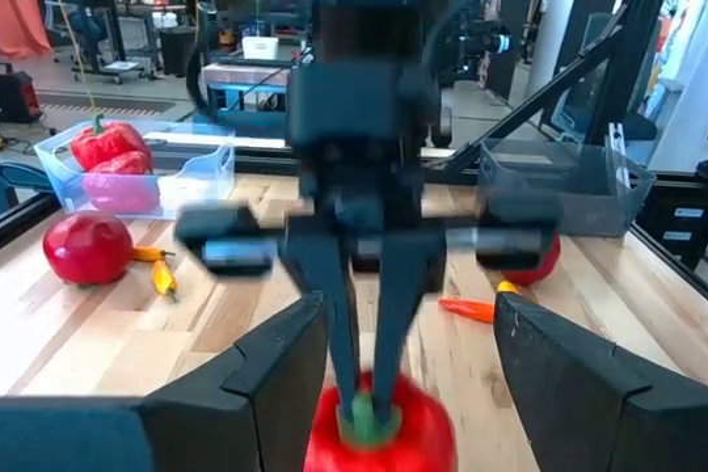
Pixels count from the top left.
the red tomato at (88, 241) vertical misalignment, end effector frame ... Down 70 mm.
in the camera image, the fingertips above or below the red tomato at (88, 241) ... Below.
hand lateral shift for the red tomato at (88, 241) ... Left 260 mm.
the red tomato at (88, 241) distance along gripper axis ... 243 mm.
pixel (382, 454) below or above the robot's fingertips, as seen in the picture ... Below.
